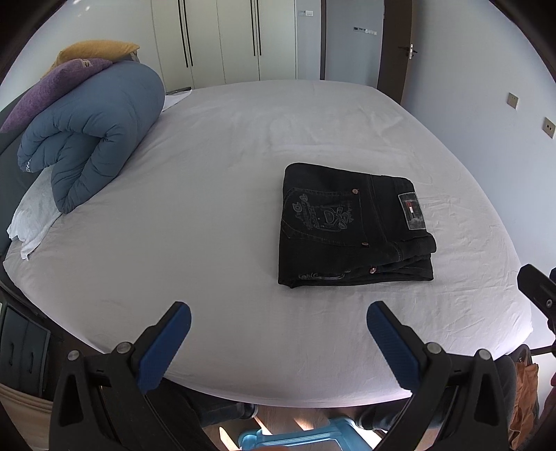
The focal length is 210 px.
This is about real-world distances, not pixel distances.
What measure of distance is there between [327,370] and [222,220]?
1.019 feet

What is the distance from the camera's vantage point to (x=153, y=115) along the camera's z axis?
0.713 m

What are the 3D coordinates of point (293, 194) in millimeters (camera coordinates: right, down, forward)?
(28, -80, 372)

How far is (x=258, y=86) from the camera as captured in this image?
3.644ft

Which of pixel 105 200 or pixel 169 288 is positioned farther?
pixel 105 200

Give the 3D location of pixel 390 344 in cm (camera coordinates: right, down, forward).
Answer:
(5.3, 4.9, 8.2)

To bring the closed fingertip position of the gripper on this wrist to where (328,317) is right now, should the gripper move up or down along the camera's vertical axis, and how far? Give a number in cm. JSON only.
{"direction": "down", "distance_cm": 7.1}

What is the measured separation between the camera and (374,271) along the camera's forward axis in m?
0.280

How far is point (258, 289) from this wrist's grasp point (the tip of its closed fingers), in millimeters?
181

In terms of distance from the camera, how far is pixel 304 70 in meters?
2.059

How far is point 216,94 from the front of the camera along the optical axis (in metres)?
1.057

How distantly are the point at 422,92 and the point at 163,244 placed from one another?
2.408 meters

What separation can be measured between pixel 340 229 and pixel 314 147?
1.039 feet

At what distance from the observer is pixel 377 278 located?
28.8cm

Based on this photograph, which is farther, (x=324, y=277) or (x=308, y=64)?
(x=308, y=64)

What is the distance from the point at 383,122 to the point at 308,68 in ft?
7.245

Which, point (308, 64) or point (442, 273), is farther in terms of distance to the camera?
point (308, 64)

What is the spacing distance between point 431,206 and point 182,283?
1.722 ft

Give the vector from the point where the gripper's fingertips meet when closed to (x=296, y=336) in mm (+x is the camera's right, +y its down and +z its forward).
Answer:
(25, 92, 130)

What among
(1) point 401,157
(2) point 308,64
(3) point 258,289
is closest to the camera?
(3) point 258,289

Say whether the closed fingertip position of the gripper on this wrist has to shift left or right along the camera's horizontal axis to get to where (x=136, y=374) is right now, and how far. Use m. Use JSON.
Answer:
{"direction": "left", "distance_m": 0.055}

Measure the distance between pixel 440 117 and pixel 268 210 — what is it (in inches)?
76.67

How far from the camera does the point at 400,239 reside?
0.308m

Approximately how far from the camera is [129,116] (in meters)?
0.485

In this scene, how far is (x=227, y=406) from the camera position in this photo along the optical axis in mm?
393

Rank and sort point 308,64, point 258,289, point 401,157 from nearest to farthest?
point 258,289, point 401,157, point 308,64

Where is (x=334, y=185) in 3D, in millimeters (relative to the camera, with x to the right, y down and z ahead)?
(108, -104, 391)
